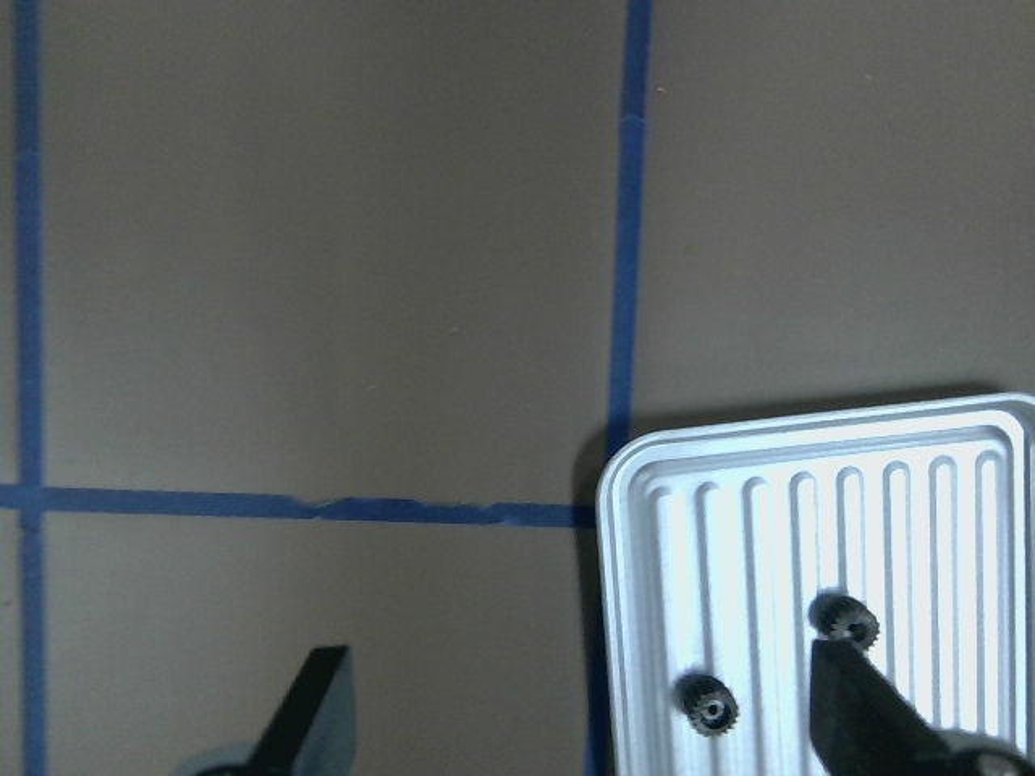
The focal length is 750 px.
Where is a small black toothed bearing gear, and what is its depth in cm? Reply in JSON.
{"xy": [705, 699], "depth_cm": 31.9}
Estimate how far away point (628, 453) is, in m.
0.308
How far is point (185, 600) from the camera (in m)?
0.317
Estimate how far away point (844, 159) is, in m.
0.307
